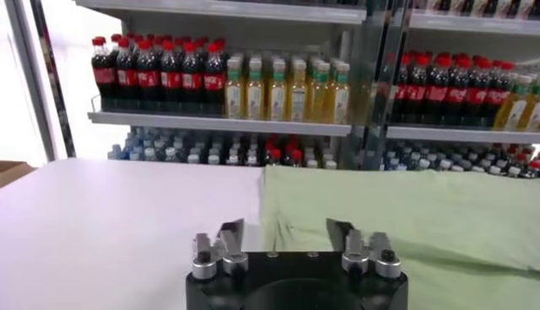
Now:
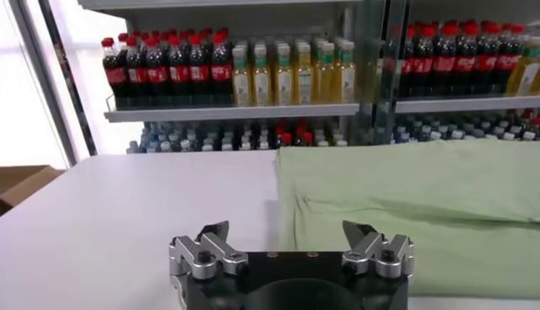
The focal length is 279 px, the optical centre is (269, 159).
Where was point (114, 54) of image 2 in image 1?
[104, 53]
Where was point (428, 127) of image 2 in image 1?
[417, 154]
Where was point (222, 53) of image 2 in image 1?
[216, 63]
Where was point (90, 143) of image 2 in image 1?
[69, 144]
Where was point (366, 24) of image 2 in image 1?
[363, 47]
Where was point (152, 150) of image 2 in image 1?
[135, 155]
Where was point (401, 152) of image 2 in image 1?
[392, 180]
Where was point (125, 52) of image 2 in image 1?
[116, 53]
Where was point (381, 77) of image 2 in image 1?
[375, 101]
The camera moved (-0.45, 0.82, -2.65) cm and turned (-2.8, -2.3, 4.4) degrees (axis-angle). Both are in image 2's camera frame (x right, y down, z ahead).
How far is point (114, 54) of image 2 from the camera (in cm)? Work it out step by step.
Match in image 1: (104, 53)
Lens distortion: small
With the camera's turn undone = (104, 53) rotated by (2.8, 2.3, -4.4) degrees = (108, 52)
Parallax in x = 108 - 114 = -6 px, too small to triangulate
Estimated depth ≈ 90.6 cm
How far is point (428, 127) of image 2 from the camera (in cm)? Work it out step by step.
Match in image 1: (417, 154)
Lens distortion: small
With the camera's turn undone = (417, 154) rotated by (2.8, 2.3, -4.4) degrees = (431, 128)
Parallax in x = 431 - 428 = 3 px, too small to triangulate
Estimated depth ≈ 108.0 cm
